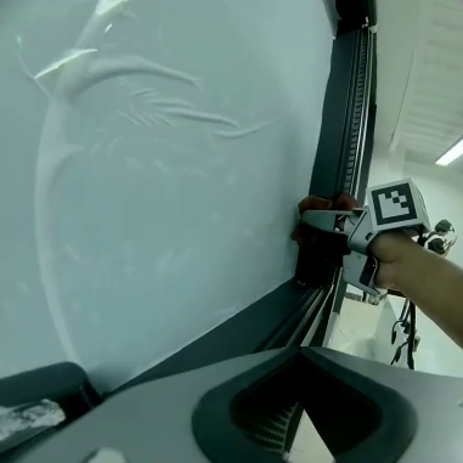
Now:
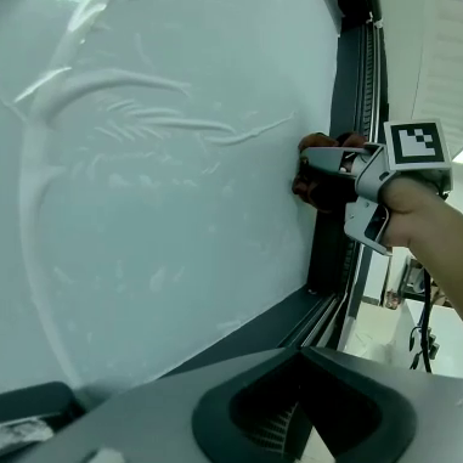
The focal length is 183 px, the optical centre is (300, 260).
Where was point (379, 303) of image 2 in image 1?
[362, 299]
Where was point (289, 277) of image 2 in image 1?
[280, 268]
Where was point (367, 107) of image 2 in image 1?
[357, 109]
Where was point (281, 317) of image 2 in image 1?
[273, 306]
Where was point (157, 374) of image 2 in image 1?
[158, 359]
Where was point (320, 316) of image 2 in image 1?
[307, 308]
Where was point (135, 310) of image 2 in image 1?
[140, 293]
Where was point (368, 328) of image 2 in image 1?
[351, 323]
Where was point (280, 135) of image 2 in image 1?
[277, 132]
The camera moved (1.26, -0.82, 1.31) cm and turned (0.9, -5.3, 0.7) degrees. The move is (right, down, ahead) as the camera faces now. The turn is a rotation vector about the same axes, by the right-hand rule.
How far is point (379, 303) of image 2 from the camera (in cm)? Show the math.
Same point in image 1: (362, 299)
Lens distortion: too large to triangulate
Depth ≈ 318.6 cm
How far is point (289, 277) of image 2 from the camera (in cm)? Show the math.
Same point in image 1: (280, 268)
Lens distortion: small
Without the rotation = (280, 268) rotated by (-0.9, 5.3, -0.7) degrees = (297, 271)
Parallax in x = 297 - 289 = 8 px, too small to triangulate
Depth ≈ 32.5 cm
